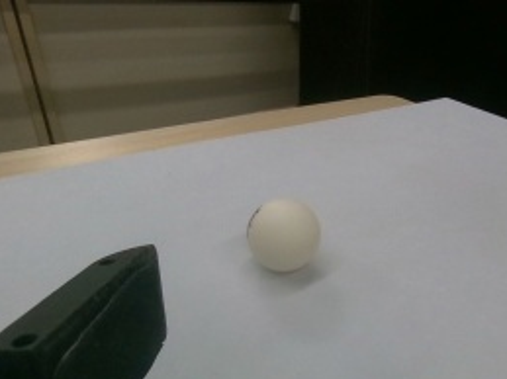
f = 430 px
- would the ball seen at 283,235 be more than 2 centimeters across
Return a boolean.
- True
